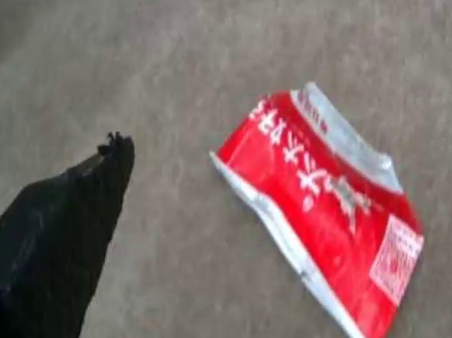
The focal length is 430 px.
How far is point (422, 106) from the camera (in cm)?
35.5
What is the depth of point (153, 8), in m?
0.42
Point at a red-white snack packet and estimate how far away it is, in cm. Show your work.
Position in the image: (325, 194)
Opposite edges: (284, 254), (394, 171)
Size in the image = sqrt((394 - 284)^2 + (254 - 171)^2) = 138 px
True size: about 9.3 cm
Depth = focal length * true size / size in the image = 430 * 9.3 / 138 = 29.0 cm
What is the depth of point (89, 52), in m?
0.41
